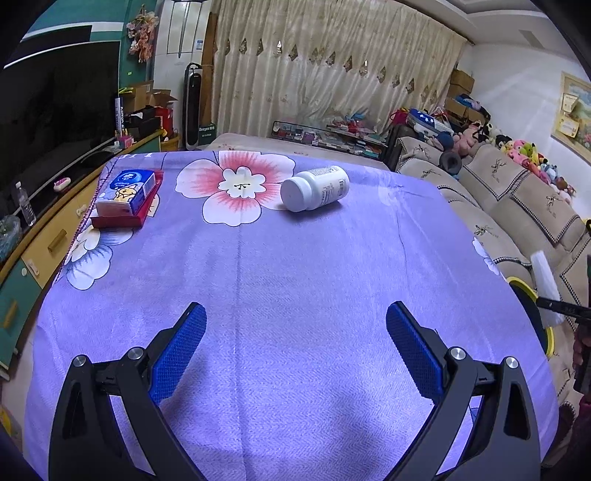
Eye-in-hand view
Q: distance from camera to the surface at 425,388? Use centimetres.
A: Roughly 6.2 cm from the viewpoint.
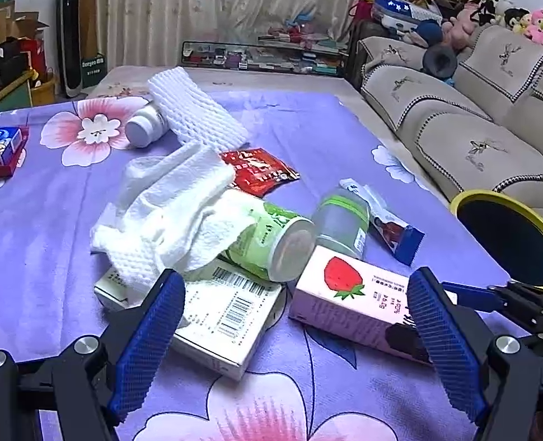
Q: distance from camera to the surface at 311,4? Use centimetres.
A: Roughly 249.6 cm from the viewpoint.
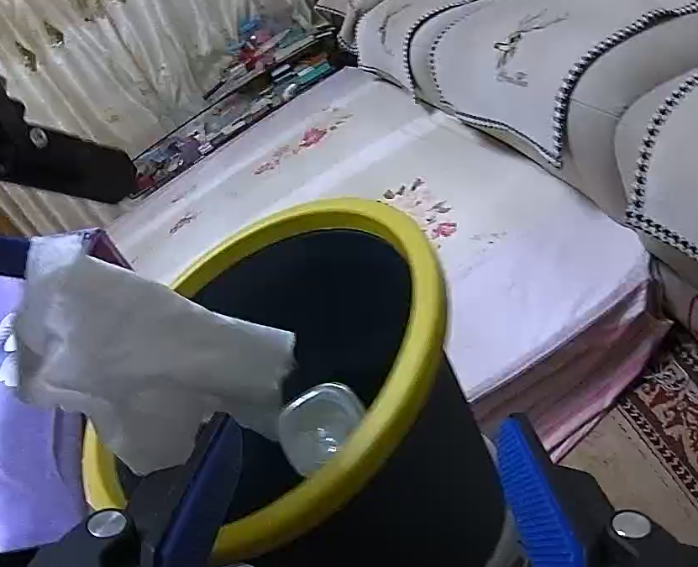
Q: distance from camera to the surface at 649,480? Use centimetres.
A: Roughly 68.5 cm from the viewpoint.
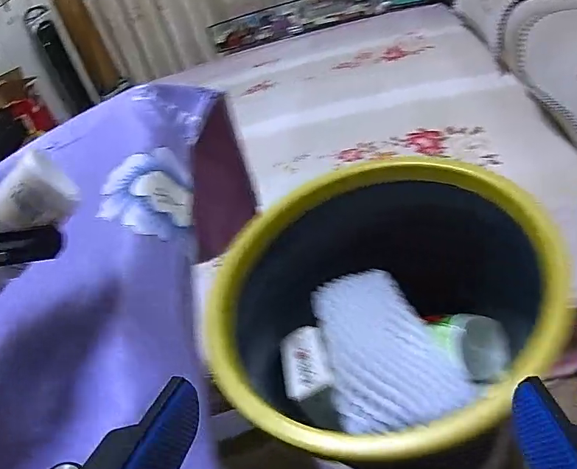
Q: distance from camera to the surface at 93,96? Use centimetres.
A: Roughly 248.9 cm from the viewpoint.
